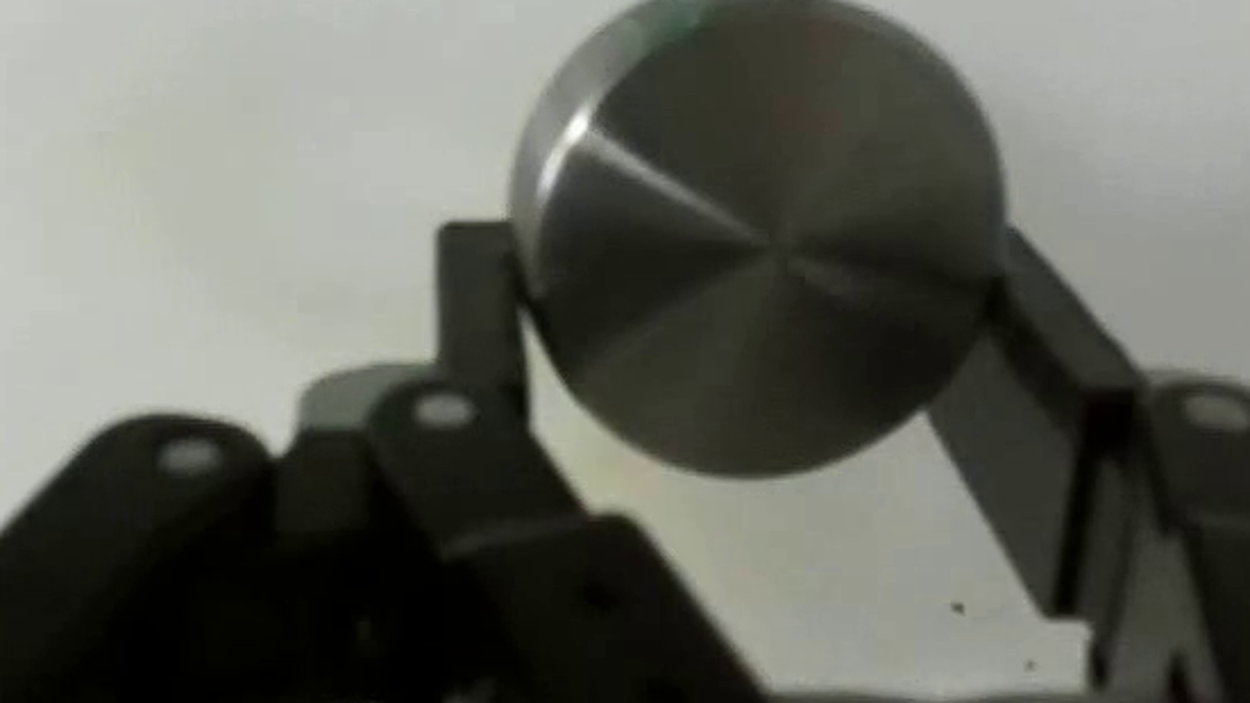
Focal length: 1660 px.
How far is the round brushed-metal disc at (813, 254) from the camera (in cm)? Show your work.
Physical size: about 4.6 cm
Opposite edges: (522, 141), (980, 319)
Size in pixels = sqrt((980 - 522)^2 + (319 - 141)^2) = 491 px
Distance from the camera = focal length * physical size / size in pixels = 1660 * 4.6 / 491 = 15.6 cm
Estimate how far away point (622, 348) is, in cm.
15.6
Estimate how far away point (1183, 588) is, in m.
0.098
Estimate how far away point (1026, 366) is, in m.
0.142
